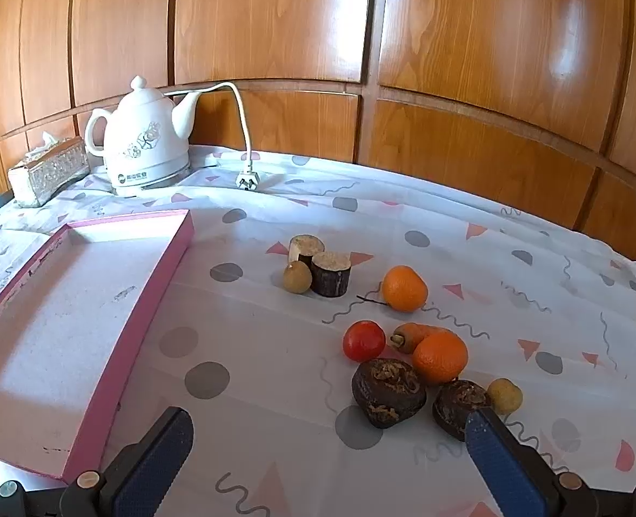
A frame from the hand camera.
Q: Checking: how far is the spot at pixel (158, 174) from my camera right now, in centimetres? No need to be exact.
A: about 48 centimetres
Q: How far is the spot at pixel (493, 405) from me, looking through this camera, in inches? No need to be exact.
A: about 7 inches
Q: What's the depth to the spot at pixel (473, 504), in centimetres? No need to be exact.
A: about 13 centimetres
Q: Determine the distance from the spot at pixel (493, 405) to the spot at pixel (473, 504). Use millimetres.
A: about 69 millimetres
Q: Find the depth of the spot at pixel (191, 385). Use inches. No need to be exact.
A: about 8 inches
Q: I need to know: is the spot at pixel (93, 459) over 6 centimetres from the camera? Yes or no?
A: yes
